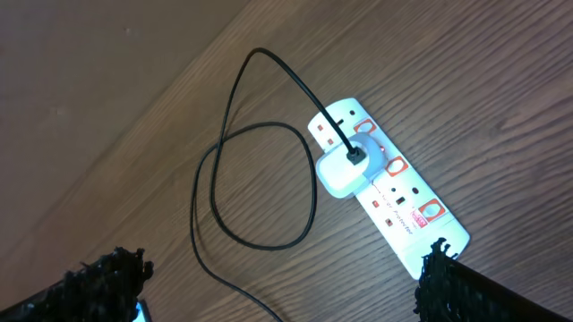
Q: lateral offset of the long white power strip from the end effector's fingertips. I need it in metres. -> right: 0.121 m
Along the gripper's pointing direction, would the long white power strip lie beyond a 0.37 m advance? Return a boolean. -> false
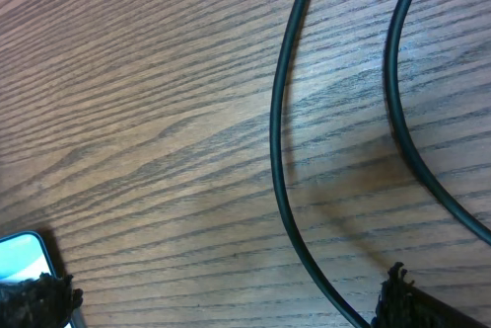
Q: lateral offset of the phone from the end effector's fingertips. I need it in metres. -> left: 0.138 m
Along the gripper's pointing direction, would the phone lie beyond a 0.04 m advance? Return a boolean. -> true
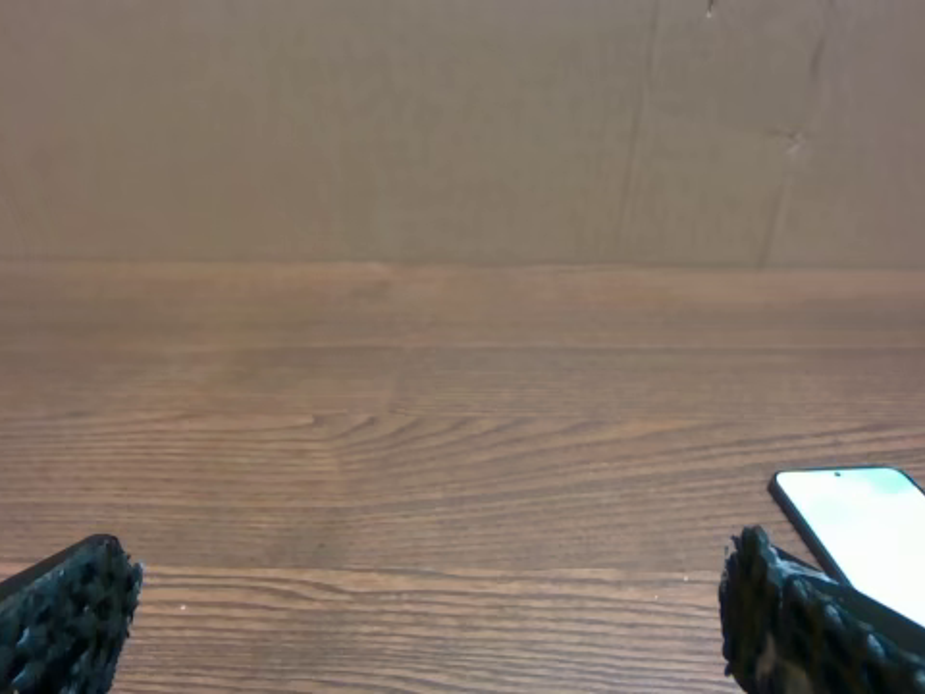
Q: lateral offset of the phone from the end effector's fingertips. I need it in metres. -> right: 0.221 m
Along the gripper's pointing direction, would the phone lie beyond a 0.4 m advance? Return a boolean. -> false
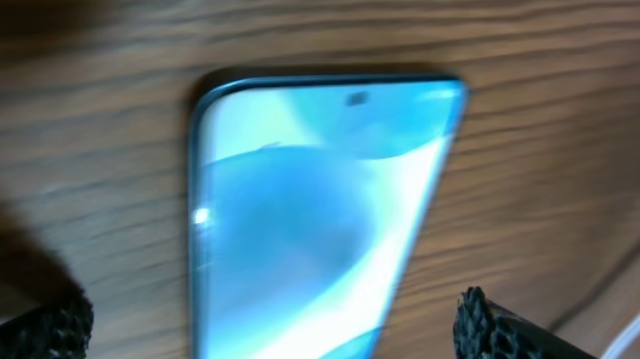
Q: lateral offset of the phone from the end effector's fingertips. I need it in metres. -> right: 0.011 m
